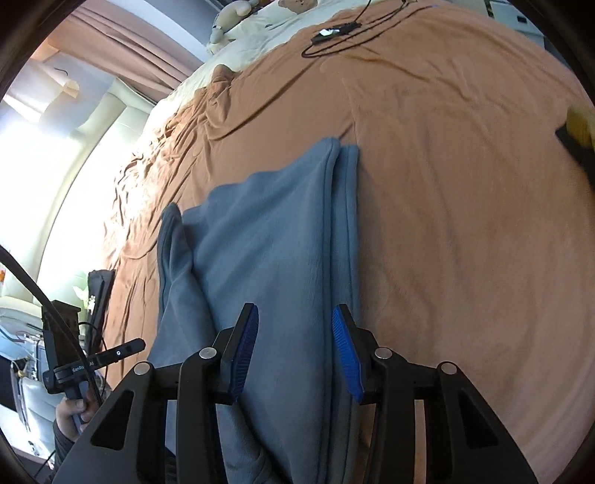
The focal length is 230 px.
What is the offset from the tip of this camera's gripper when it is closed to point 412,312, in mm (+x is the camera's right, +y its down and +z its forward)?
(84, 4, 28)

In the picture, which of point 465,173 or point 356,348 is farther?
point 465,173

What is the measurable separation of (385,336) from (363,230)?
9.2cm

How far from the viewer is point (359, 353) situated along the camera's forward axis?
0.085 m

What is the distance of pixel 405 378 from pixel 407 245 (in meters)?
0.128

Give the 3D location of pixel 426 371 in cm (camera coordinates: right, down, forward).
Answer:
(4.9, 4.3, 7.3)

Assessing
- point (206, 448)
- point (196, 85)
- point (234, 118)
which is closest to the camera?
point (206, 448)

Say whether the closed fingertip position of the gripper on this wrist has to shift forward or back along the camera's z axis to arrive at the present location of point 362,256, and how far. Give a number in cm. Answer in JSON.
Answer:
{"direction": "forward", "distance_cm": 6.5}

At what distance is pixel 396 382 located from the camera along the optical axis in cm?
6.8

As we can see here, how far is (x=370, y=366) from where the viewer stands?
79 mm

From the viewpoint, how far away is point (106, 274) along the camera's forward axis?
665 millimetres

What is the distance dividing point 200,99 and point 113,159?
2.313ft

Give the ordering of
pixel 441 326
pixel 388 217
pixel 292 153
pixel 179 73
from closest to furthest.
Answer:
pixel 441 326 < pixel 388 217 < pixel 292 153 < pixel 179 73

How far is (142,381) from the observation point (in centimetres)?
6.2

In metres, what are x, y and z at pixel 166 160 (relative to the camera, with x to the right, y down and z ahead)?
(-0.437, -0.323, 0.666)

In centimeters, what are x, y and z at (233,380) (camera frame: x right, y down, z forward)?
(-2.2, 4.4, 7.4)

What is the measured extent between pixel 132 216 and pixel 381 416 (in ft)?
2.994

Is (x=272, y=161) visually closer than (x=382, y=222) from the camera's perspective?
No

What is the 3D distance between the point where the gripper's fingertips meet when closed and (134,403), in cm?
9.5

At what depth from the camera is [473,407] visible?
0.050m

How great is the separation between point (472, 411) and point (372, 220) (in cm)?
17.3

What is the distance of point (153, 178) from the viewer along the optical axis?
0.692 meters

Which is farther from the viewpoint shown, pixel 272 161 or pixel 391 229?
pixel 272 161

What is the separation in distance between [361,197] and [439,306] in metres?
0.120

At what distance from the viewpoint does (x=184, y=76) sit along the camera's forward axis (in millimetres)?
1081

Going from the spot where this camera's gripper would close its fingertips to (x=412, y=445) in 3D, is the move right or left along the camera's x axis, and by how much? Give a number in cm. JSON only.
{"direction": "right", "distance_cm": 3.0}

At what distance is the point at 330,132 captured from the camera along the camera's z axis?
275 millimetres
